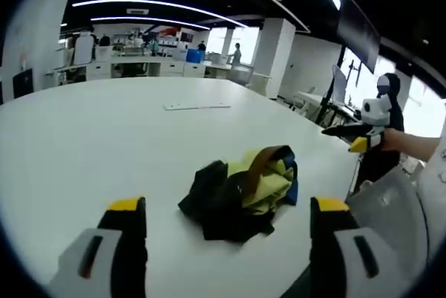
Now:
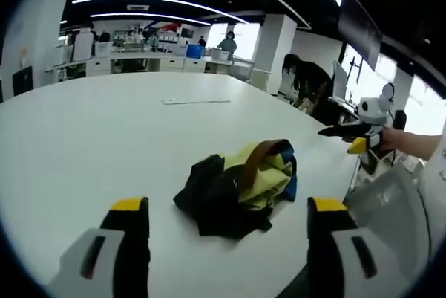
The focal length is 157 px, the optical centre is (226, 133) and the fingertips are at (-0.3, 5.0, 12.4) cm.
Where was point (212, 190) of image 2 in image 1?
[217, 196]
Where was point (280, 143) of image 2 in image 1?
[281, 149]
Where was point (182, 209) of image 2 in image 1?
[187, 214]
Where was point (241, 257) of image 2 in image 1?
[244, 261]
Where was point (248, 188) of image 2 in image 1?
[251, 193]
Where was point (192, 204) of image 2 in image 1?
[197, 209]
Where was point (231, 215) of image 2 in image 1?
[235, 220]
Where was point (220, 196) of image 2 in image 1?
[224, 201]
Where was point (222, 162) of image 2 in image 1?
[225, 168]
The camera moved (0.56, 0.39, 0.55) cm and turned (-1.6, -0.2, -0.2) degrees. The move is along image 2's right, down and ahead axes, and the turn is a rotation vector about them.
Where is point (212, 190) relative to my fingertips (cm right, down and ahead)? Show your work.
In image 1: (217, 196)
Lens distortion: small
With the camera's turn undone = (217, 196) rotated by (1.6, 0.2, 0.2) degrees = (217, 191)
Disparity in x = 217 − 212 = 5 px, too small to triangulate
Estimated depth ≈ 19.6 cm
Right of the camera ≈ -1.8 cm
Down from the camera ≈ 7.5 cm
Offset = (right, down, depth) − fingertips = (-1.8, 7.5, 19.6) − (-0.3, 5.0, 12.4) = (-1.5, 2.5, 7.2) cm
Would closing now pinch that exact spot? no
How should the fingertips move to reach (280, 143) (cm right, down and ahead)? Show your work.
In image 1: (281, 149)
Lens distortion: small
With the camera's turn undone = (281, 149) rotated by (1.6, 0.2, 0.2) degrees = (281, 145)
Disparity in y = 145 − 143 = 2 px, too small to triangulate
Estimated depth ≈ 26.1 cm
Right of the camera ≈ 9.3 cm
Down from the camera ≈ 1.8 cm
Offset = (right, down, depth) − fingertips = (9.3, 1.8, 26.1) − (-0.3, 5.0, 12.4) = (9.6, -3.2, 13.7) cm
Would closing now pinch that exact spot? no
